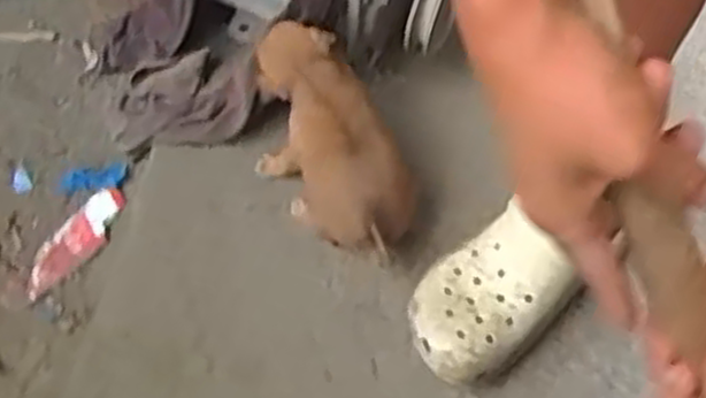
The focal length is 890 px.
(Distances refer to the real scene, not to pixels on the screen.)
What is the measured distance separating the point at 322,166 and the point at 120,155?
9.57 inches

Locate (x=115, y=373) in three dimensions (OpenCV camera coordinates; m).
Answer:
(-0.208, 0.153, 0.774)

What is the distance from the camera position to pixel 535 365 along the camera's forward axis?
80.3cm

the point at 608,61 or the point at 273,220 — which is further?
the point at 273,220

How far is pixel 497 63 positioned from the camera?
312 millimetres

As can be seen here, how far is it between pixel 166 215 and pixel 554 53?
61.0cm

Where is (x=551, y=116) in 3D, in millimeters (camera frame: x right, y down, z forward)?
(68, -28, 313)

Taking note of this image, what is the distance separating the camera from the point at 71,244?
2.870ft

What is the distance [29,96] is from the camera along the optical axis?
37.81 inches

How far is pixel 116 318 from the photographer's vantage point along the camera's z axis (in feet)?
2.67

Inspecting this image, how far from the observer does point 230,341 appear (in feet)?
2.61

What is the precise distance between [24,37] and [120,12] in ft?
0.36

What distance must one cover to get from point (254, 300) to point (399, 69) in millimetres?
275

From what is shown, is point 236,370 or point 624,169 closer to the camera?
point 624,169

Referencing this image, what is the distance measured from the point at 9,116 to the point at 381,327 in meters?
0.46

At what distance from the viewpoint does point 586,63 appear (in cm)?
30.3

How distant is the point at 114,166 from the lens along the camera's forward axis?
904mm

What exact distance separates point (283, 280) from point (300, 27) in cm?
23.2

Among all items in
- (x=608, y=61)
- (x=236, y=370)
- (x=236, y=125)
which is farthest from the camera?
(x=236, y=125)

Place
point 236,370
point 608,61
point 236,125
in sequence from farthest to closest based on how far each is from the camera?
point 236,125, point 236,370, point 608,61

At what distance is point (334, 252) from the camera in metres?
0.85

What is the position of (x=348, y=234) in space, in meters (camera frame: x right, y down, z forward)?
(-0.004, 0.031, 0.785)

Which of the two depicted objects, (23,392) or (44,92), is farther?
(44,92)
